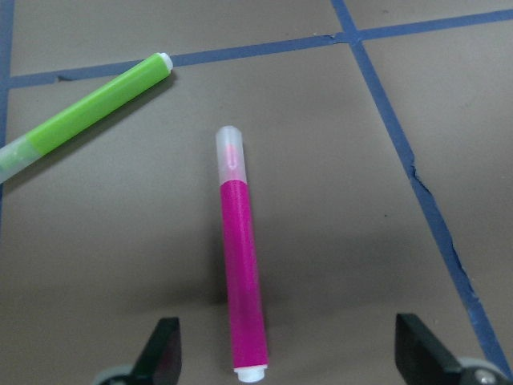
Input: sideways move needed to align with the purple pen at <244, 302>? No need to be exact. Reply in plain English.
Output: 18 millimeters to the left to line up with the purple pen at <244, 302>.
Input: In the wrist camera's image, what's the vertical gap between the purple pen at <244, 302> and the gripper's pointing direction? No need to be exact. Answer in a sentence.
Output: Moving 4 millimeters up aligns it.
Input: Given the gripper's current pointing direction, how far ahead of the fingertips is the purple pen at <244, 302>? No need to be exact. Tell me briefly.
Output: About 16 millimeters, forward only.
